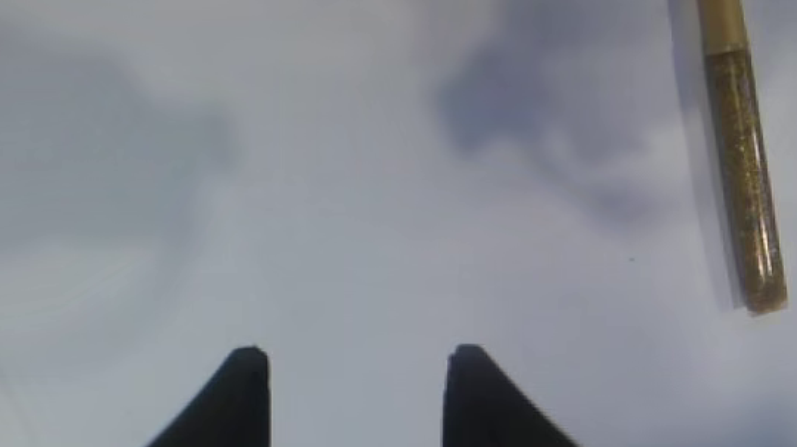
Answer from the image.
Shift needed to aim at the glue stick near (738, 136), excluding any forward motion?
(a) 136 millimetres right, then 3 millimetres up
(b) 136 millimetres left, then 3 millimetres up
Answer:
a
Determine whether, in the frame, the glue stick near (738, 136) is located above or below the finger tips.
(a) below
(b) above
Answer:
b
